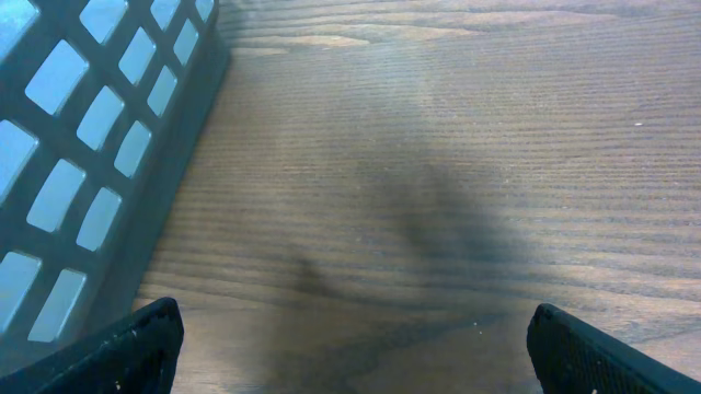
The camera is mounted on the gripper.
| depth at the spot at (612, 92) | 19.9 centimeters |
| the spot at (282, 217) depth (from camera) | 19.6 centimeters |
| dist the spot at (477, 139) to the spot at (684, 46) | 13.6 centimeters |
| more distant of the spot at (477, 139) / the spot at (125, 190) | the spot at (477, 139) |
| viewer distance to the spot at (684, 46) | 20.6 centimeters |
